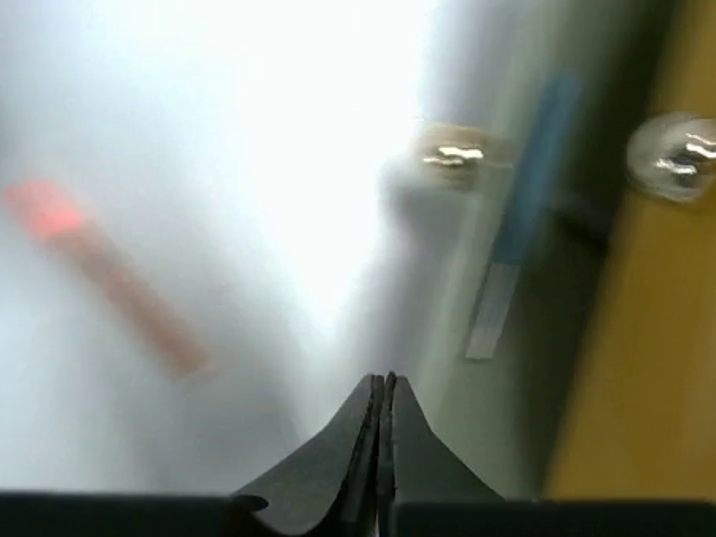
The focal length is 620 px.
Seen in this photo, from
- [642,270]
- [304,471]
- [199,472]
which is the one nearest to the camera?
[304,471]

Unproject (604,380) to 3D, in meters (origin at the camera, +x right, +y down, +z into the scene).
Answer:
(0.069, 0.031, 0.168)

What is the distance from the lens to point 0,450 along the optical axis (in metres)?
0.27

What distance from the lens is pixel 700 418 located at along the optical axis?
0.411 feet

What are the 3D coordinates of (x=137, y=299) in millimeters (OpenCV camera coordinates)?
(-93, 14, 271)

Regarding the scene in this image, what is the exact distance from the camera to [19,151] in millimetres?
272

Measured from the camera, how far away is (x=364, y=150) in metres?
0.28

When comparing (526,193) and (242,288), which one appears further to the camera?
(242,288)

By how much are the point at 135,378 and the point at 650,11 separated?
9.81 inches

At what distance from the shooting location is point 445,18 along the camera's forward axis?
11.01 inches

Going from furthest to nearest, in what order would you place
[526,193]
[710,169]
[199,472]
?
[199,472]
[526,193]
[710,169]

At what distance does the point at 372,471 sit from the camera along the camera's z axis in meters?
0.09

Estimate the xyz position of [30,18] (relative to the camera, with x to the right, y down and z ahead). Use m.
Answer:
(-0.133, -0.102, 0.274)

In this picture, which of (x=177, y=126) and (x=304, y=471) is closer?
(x=304, y=471)

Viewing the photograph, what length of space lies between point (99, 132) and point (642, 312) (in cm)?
22.6

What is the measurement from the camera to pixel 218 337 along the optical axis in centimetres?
27.3

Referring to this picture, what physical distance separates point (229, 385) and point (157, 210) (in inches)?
3.16

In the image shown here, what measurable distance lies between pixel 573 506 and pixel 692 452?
114 mm

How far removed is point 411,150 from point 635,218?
125 millimetres

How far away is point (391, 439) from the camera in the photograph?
10.2cm

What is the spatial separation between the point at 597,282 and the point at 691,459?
0.442 ft

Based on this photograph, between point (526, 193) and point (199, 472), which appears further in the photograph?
point (199, 472)

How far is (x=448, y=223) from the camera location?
0.28 meters
